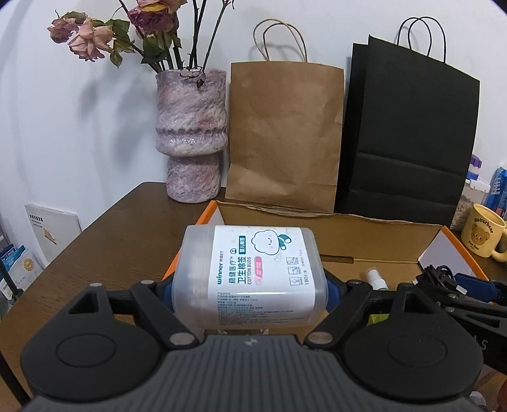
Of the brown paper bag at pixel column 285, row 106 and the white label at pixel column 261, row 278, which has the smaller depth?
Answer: The white label.
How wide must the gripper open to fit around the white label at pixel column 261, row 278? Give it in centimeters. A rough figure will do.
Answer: 5 centimeters.
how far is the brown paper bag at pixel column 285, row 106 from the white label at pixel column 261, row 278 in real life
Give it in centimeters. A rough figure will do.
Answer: 34 centimeters.
